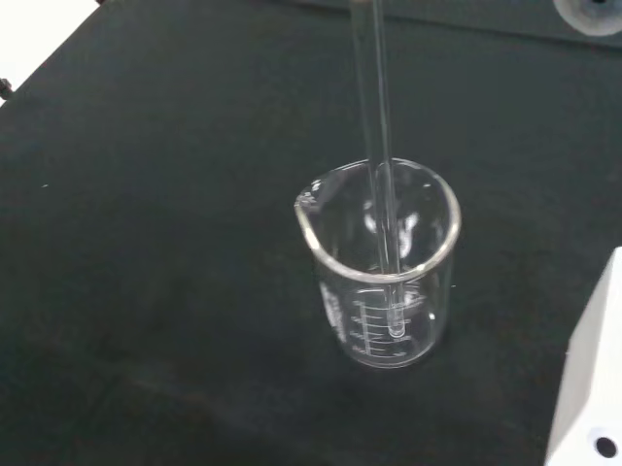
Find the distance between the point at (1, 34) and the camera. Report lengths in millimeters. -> Roughly 1041 millimeters.
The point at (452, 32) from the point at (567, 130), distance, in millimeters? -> Roughly 134 millimeters.
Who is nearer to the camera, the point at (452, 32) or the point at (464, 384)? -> The point at (464, 384).
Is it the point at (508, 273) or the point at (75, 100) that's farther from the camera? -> The point at (75, 100).
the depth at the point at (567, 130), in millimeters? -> Roughly 400 millimeters.
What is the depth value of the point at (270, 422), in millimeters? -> Roughly 309 millimeters.
